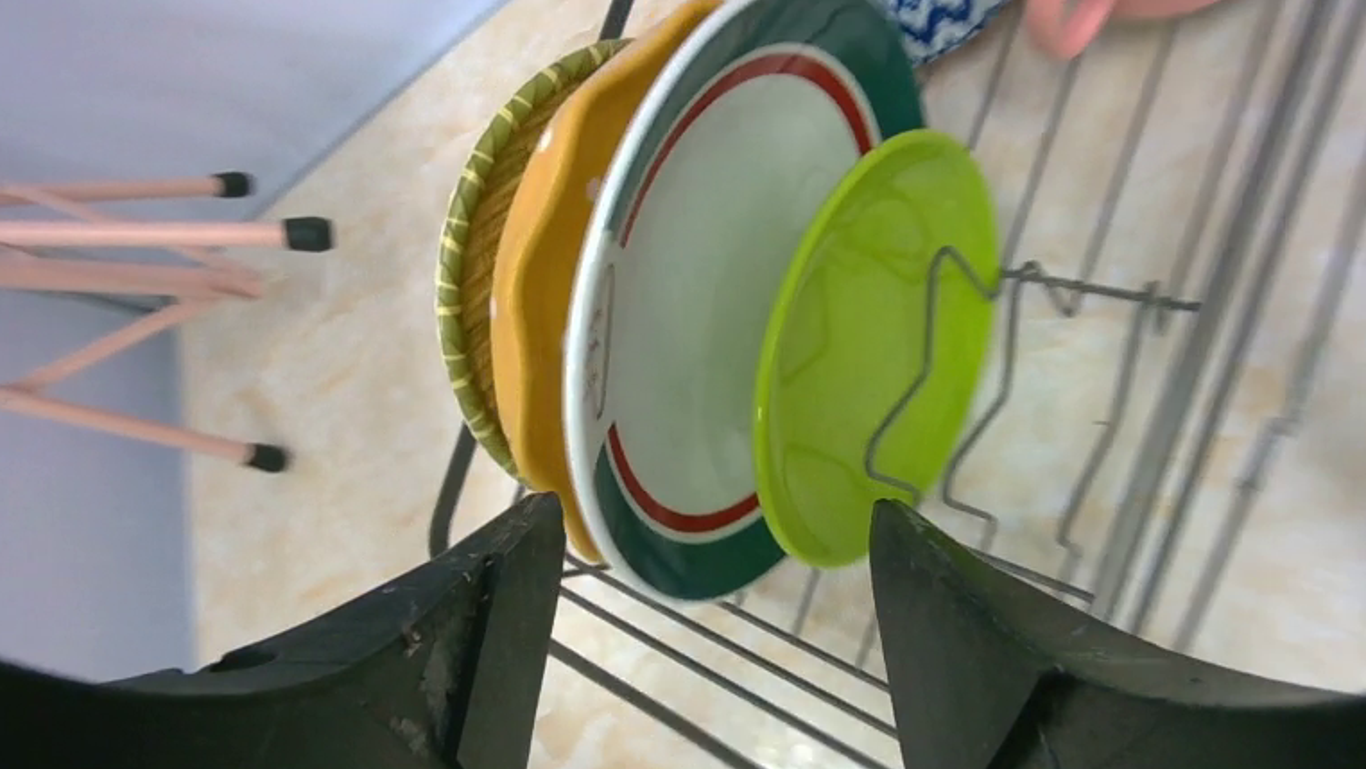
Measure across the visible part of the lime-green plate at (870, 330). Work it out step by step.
Real size ≈ 14.2 cm
Edge pixels: (797, 559), (951, 138)
Size in the image = √((951 - 797)² + (559 - 138)²) = 448 px
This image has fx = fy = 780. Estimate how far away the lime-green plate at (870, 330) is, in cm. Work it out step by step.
Depth = focal length · real size / size in the image = 780 · 14.2 / 448 = 24.7 cm
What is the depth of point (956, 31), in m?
0.33
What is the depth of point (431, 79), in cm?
55.3
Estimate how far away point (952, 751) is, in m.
0.10
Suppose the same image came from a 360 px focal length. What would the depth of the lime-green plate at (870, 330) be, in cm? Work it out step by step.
Depth = focal length · real size / size in the image = 360 · 14.2 / 448 = 11.4 cm
